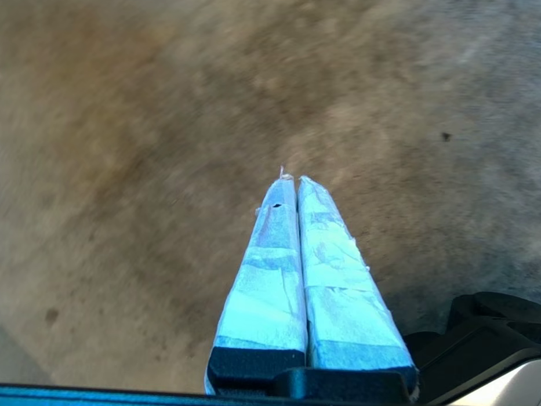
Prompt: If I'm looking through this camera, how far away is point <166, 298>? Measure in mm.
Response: 547 mm

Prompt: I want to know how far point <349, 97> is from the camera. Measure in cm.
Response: 51.5 cm

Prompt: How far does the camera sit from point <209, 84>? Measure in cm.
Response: 50.7 cm

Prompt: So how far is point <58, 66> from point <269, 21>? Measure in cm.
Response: 29.0 cm

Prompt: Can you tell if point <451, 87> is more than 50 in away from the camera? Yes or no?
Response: no

